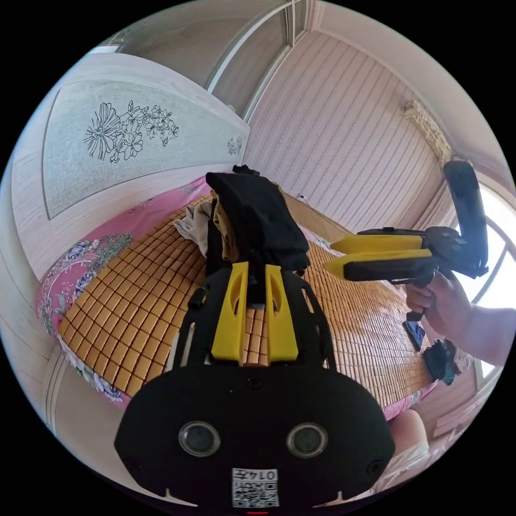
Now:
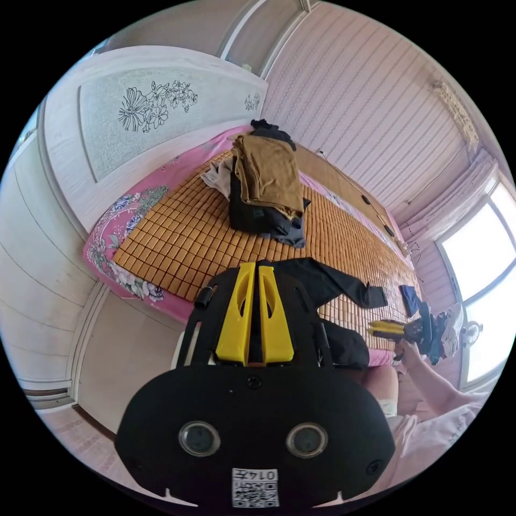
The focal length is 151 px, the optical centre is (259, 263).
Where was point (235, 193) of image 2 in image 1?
[213, 251]
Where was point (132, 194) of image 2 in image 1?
[90, 241]
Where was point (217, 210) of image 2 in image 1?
[193, 270]
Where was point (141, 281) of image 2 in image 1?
[91, 371]
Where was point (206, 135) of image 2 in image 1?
[185, 177]
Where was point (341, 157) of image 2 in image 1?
[321, 200]
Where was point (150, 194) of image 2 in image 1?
[110, 243]
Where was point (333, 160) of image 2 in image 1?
[314, 204]
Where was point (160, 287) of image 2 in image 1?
[116, 385]
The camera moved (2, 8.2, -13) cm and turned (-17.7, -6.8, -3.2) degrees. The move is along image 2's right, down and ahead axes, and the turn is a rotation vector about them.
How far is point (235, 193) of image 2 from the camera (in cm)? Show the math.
In image 1: (213, 251)
Lens distortion: small
Without the rotation = (213, 251) rotated by (17.7, 6.8, 3.2) degrees = (231, 200)
Shift in y = 200 - 193 = 7 px, too small to triangulate
Depth by eye ≈ 41.6 cm
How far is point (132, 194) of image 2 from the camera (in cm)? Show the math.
In image 1: (90, 241)
Lens distortion: too large to triangulate
Depth by eye ≈ 42.6 cm
